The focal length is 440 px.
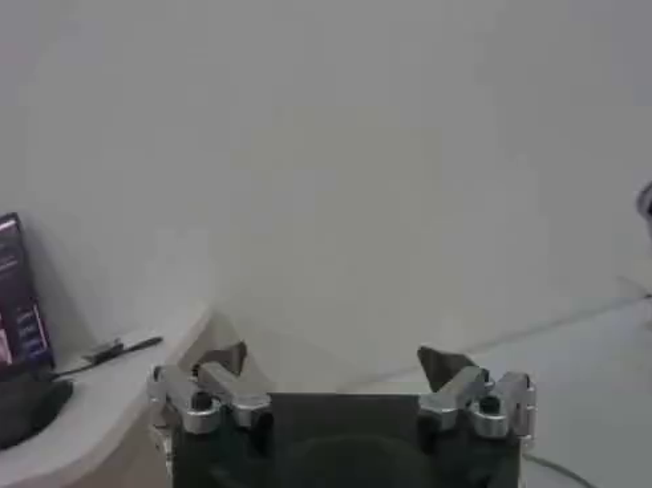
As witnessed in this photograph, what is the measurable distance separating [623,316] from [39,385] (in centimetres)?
74.5

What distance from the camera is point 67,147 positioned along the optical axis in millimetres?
637

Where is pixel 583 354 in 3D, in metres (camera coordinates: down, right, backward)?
(0.143, 0.331, -0.570)

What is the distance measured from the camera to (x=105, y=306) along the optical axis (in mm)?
702

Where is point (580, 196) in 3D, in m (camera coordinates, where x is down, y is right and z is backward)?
(-0.065, 0.349, -0.609)

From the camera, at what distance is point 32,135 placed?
0.635 metres

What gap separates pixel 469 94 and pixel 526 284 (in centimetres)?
28.3

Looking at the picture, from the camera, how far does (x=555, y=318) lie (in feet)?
2.148

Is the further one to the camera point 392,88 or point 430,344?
point 430,344

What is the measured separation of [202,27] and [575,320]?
66.8 centimetres

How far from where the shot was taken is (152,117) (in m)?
0.617

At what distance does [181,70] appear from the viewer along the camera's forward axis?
0.598m

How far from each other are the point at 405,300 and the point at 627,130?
0.370m

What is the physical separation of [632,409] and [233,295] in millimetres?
522

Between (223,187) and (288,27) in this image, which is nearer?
(288,27)

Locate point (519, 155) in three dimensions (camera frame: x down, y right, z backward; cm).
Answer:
(-11.9, 26.2, -59.9)

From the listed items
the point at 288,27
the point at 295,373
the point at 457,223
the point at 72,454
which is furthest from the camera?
the point at 295,373

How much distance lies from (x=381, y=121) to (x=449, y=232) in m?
0.185

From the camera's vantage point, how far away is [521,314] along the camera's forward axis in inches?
25.89

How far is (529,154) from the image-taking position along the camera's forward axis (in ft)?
1.962

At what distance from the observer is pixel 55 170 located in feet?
2.123

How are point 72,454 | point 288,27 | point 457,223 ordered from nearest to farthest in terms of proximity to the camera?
point 72,454, point 288,27, point 457,223

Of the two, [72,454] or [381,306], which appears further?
[381,306]
